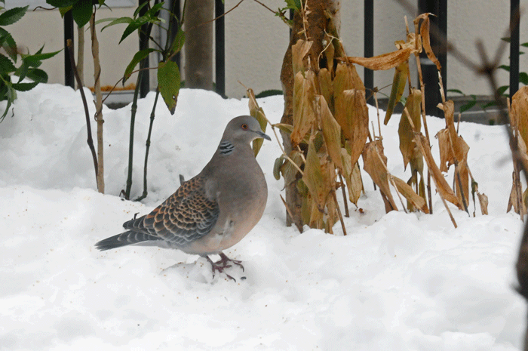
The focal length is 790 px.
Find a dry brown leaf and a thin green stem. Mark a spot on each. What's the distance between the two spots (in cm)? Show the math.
Dry brown leaf: at (453, 150), depth ≈ 123.1 cm
Thin green stem: at (148, 145), depth ≈ 139.5 cm
Offset across the image ≈ 50.0 cm
Depth offset = 139.5 - 123.1 = 16.4 cm
Distance = sqrt(offset across the image^2 + depth offset^2) = sqrt(50.0^2 + 16.4^2) = 52.6 cm
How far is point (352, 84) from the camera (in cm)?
120.8
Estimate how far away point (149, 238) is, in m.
1.14
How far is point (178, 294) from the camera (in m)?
1.07
